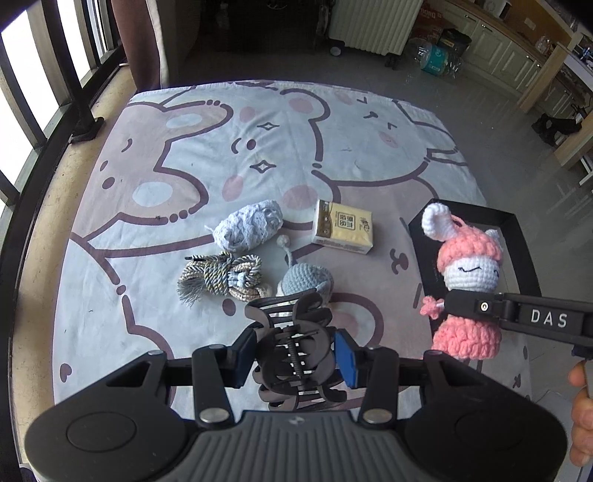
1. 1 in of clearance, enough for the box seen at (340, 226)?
no
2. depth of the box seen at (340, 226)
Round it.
33 cm
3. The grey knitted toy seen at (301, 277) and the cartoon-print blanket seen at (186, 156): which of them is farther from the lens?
the cartoon-print blanket
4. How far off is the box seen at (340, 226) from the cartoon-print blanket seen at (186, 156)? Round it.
26 cm
